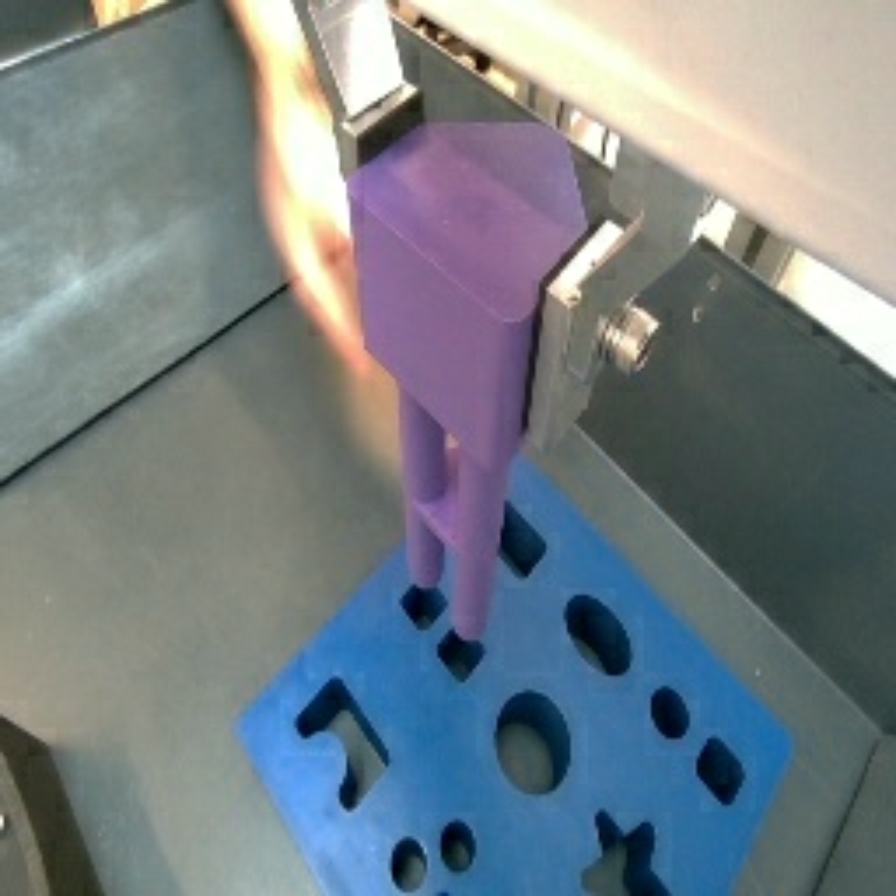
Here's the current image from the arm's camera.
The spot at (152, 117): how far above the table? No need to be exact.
128 mm.
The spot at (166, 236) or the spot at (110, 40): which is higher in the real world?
The spot at (110, 40).
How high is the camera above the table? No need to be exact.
368 mm.
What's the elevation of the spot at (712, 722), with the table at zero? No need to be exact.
48 mm.
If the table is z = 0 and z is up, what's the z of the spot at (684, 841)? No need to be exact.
48 mm.
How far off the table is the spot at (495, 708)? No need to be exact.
48 mm.
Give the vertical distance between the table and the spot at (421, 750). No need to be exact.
49 mm.
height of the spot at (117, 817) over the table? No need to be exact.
0 mm.
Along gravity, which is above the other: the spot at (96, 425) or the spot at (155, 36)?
The spot at (155, 36).
